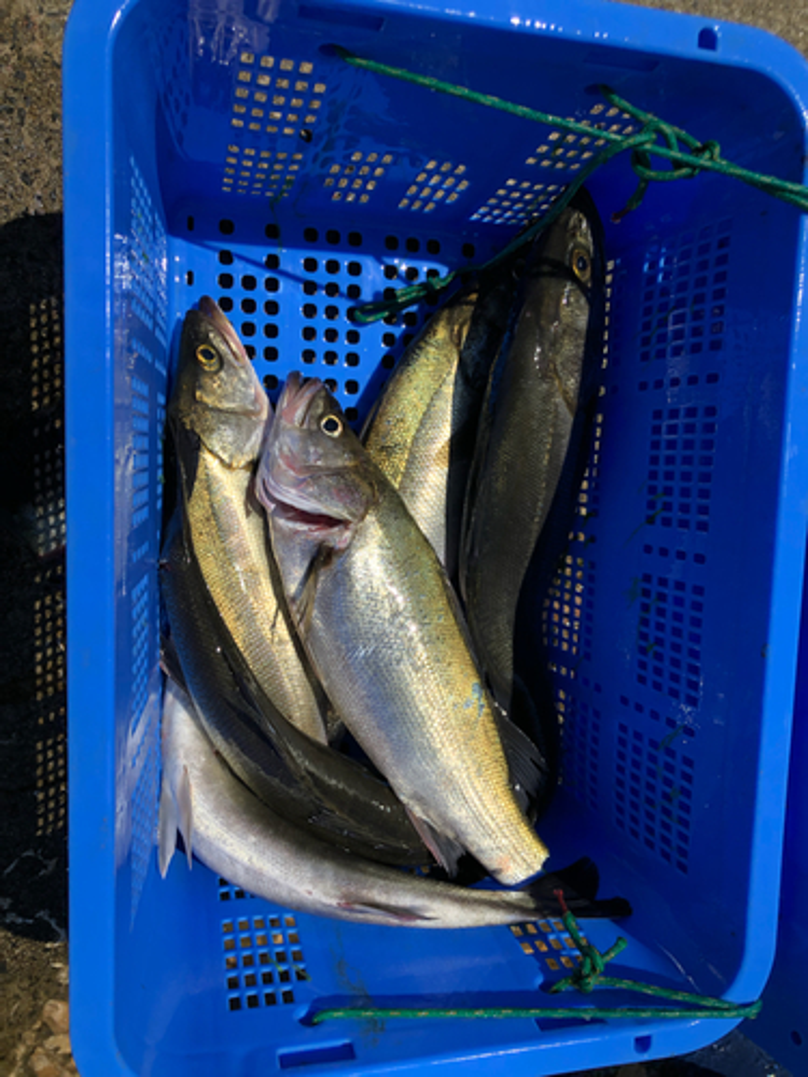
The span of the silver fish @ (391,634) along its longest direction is 36.0 cm.
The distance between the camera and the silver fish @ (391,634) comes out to 55.8 cm.
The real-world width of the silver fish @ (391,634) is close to 10.2 cm.
